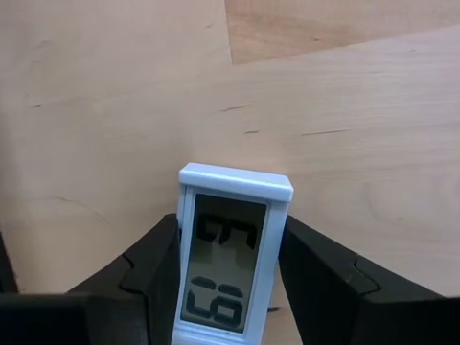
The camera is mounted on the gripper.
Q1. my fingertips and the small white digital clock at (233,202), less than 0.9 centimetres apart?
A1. No

